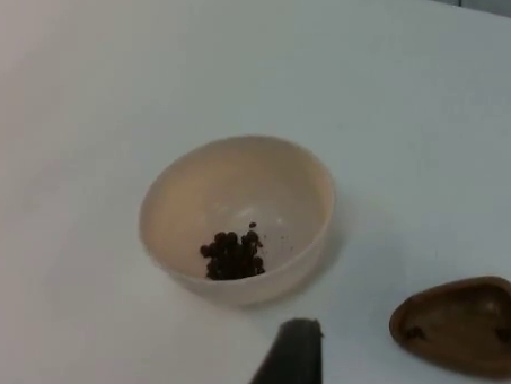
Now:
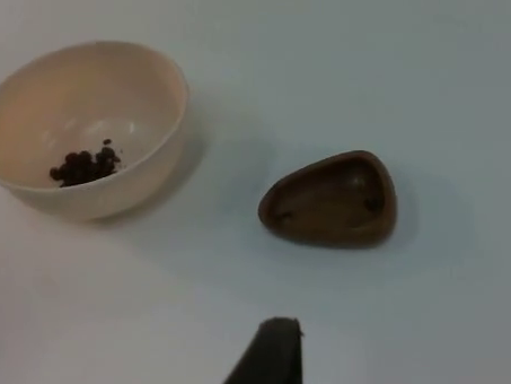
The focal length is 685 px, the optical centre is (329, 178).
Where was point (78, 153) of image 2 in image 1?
[226, 233]
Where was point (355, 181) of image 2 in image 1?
[489, 307]
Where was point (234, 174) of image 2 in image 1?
[367, 277]
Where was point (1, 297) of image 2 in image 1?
[145, 370]
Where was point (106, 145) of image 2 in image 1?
[251, 228]
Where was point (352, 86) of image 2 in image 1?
[492, 198]
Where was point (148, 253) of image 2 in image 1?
hidden
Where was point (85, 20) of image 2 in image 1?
[242, 99]
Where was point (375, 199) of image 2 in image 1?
[508, 329]
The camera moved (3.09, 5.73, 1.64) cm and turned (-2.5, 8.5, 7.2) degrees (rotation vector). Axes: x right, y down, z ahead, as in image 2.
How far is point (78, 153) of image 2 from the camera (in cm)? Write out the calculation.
Match in image 1: (226, 233)
Lens distortion: small
Corrected for the turn = (226, 233) rotated by (2.5, -8.5, -7.2) degrees = (126, 224)
Disparity in y = 224 - 153 = 71 px
Pixels from centre = 224 - 178 = 46 px
Depth = (focal length * move down - pixels from centre * move ahead) / disparity = (685 * 5.73 - 46 * 1.64) / 71 = (3925.05 - 75.44) / 71 = 3849.61 / 71 = 54.2 cm
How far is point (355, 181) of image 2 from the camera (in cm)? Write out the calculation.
Match in image 1: (489, 307)
Lens distortion: small
Corrected for the turn = (489, 307) rotated by (2.5, -8.5, -7.2) degrees = (397, 259)
Disparity in y = 259 - 181 = 78 px
Pixels from centre = 259 - 178 = 81 px
Depth = (focal length * move down - pixels from centre * move ahead) / disparity = (685 * 5.73 - 81 * 1.64) / 78 = (3925.05 - 132.84) / 78 = 3792.21 / 78 = 48.6 cm
